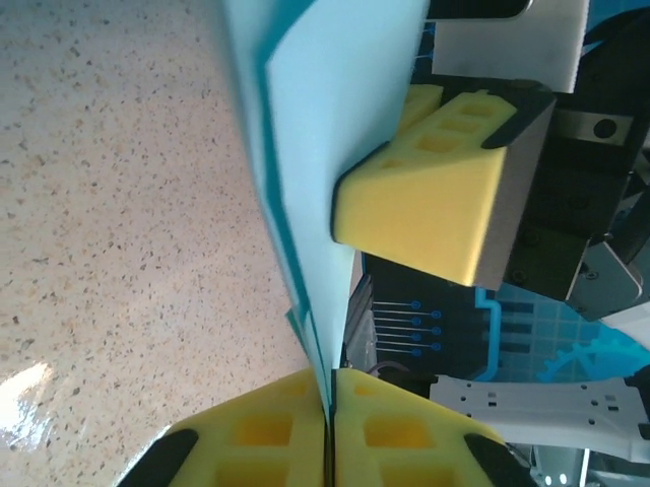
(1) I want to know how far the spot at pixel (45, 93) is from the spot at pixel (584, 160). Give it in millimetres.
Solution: Close to 217 mm.
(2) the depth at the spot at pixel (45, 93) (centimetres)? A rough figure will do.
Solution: 17 cm, roughly.
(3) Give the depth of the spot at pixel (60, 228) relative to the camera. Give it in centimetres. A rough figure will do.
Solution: The spot at pixel (60, 228) sits about 18 cm away.
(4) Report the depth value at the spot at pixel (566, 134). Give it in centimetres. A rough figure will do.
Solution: 13 cm.
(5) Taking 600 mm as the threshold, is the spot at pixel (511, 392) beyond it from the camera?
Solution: no
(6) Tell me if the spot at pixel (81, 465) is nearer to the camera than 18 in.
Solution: yes
